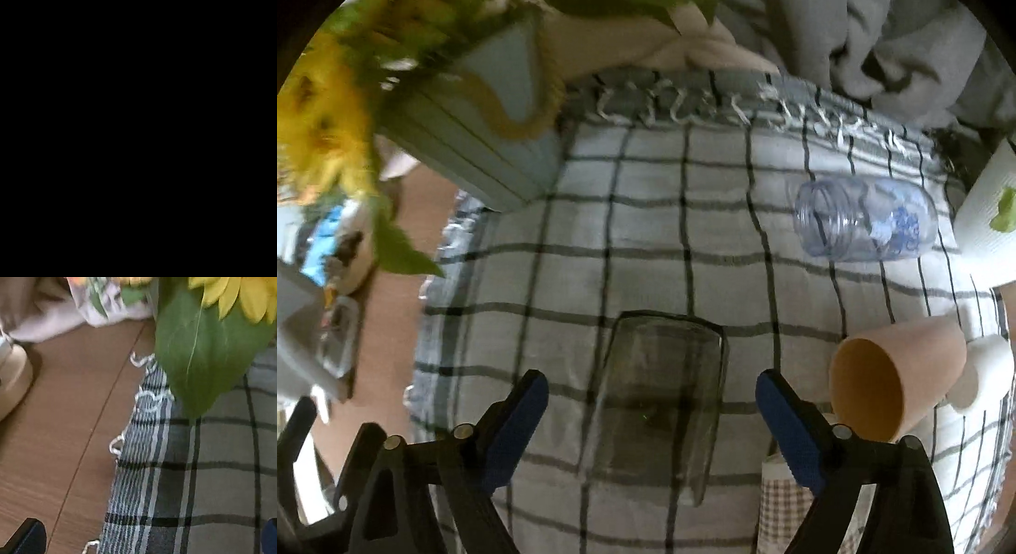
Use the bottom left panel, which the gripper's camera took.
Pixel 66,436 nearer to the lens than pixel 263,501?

no

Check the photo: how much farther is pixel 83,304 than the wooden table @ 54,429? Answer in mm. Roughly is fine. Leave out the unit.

132

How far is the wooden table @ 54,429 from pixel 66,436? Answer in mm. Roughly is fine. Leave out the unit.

21

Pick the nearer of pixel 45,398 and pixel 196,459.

pixel 196,459

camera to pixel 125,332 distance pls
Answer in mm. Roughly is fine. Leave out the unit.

411

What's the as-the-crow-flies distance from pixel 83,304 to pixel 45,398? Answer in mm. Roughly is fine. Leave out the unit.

200

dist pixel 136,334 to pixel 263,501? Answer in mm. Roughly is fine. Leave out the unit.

304

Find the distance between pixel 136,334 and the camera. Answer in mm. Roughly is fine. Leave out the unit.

397

